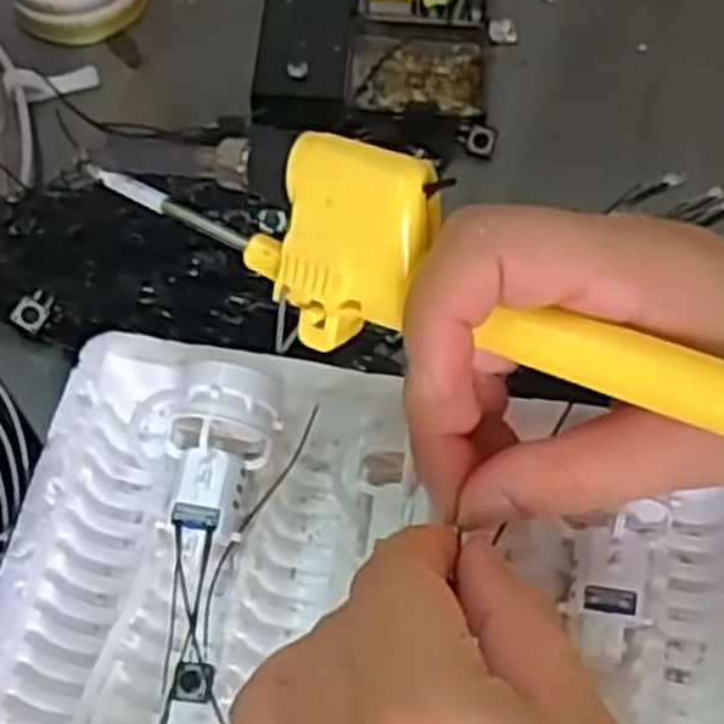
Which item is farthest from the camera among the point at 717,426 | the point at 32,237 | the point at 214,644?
the point at 32,237

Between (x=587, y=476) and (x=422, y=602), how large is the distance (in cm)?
6.2

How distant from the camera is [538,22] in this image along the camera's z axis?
19.22 inches

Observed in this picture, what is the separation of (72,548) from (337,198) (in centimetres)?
16.3

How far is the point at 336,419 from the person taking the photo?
1.190 ft

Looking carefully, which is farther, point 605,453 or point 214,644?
point 214,644

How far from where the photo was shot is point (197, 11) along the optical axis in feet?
1.58

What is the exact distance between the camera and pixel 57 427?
1.060ft

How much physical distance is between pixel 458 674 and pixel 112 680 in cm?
14.6

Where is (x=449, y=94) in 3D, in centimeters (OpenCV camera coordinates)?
(3.8, -11.6, 45.3)

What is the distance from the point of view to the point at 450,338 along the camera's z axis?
0.23m

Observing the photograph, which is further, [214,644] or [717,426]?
[214,644]

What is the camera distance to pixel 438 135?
0.44 m

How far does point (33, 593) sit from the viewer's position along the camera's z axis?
0.986ft

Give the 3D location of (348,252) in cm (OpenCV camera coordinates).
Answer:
(-0.4, -2.6, 24.9)

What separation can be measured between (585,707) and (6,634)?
17.6 centimetres

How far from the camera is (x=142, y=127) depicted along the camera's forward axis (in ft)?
1.47

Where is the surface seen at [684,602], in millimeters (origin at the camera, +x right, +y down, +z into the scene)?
(111, 84, 334)

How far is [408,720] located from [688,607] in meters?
0.18

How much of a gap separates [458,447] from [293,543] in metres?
0.10

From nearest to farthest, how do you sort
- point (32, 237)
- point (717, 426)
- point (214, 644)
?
point (717, 426) < point (214, 644) < point (32, 237)

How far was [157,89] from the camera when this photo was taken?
45.7 cm
